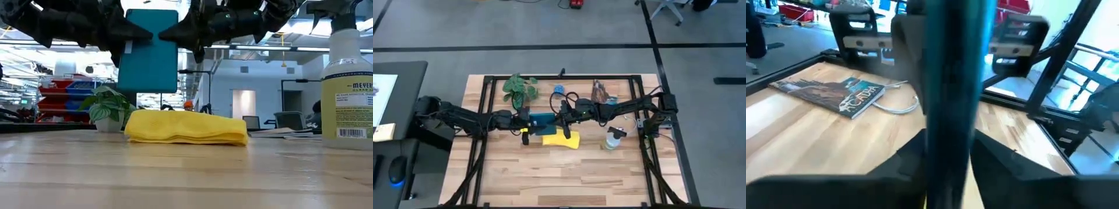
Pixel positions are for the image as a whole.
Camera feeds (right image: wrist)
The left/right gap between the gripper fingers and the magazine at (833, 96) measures 24.9 centimetres to the left.
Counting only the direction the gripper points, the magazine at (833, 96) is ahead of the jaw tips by 33.1 centimetres.
